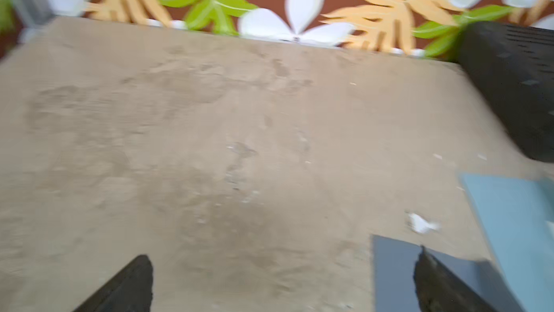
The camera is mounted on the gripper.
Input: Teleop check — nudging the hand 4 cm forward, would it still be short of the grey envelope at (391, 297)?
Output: yes
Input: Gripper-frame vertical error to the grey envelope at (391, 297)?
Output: down: 16.8 cm
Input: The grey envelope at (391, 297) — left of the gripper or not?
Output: no
